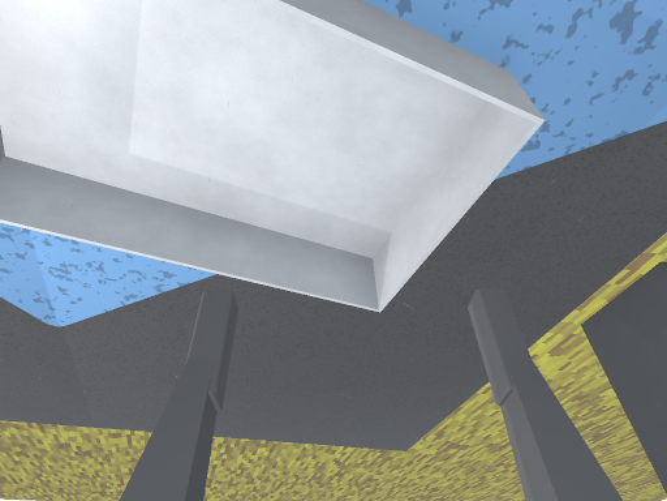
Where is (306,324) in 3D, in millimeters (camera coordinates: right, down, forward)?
(-29, 79, 450)

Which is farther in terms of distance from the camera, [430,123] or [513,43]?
[430,123]

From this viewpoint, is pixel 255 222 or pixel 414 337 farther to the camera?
pixel 414 337

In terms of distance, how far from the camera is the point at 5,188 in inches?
10.59

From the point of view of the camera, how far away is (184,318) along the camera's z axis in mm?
438

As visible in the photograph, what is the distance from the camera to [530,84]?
0.260m

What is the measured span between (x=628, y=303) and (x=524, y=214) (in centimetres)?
160.6

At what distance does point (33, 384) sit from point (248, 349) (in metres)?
0.294

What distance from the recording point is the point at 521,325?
18.21 inches

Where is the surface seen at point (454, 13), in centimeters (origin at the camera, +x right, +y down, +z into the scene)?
(6.6, -13.0, 23.0)

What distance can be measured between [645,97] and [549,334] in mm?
1817

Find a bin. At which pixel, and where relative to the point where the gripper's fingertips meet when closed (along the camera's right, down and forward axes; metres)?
(250,136), offset (-0.062, -0.091, 0.151)

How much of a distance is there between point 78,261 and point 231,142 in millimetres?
195

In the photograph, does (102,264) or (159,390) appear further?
(159,390)

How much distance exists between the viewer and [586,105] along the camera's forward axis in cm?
27.2

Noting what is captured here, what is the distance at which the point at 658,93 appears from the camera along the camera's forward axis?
0.267 meters

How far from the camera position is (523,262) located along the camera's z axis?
38.6cm

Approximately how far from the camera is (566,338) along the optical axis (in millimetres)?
1880
